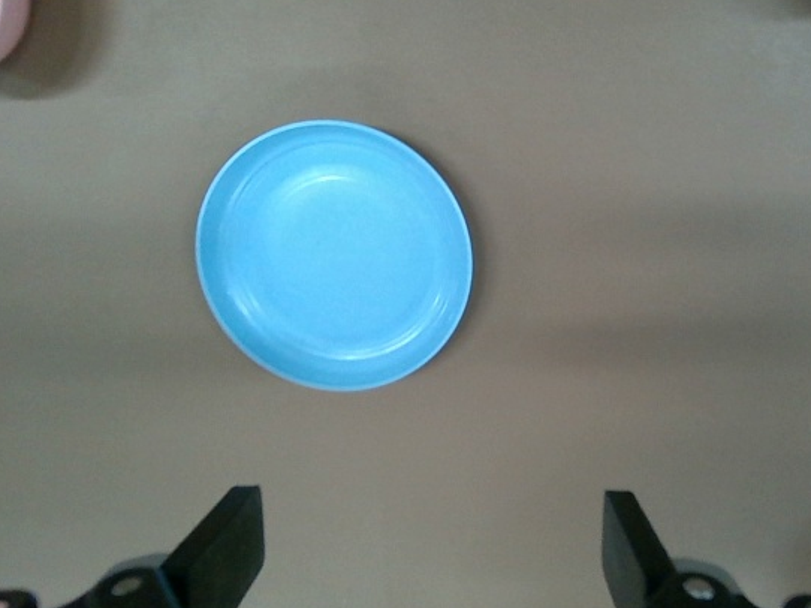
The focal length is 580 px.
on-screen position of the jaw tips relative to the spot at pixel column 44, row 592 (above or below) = above
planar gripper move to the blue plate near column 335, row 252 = 3.6 inches left, 2.3 inches up
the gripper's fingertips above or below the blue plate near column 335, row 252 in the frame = below
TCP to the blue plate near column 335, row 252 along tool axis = 10.8 inches
